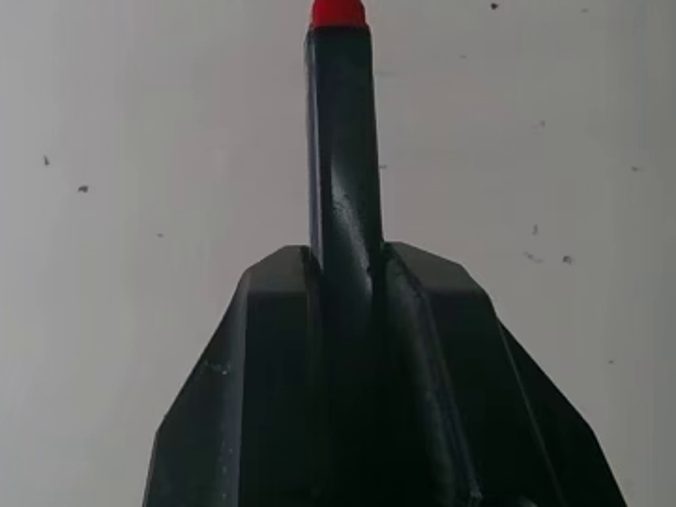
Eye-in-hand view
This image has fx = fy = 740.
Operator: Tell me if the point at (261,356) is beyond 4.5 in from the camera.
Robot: No
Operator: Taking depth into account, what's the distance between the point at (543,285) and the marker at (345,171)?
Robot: ~3.9 in
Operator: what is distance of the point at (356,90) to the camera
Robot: ~3.8 in
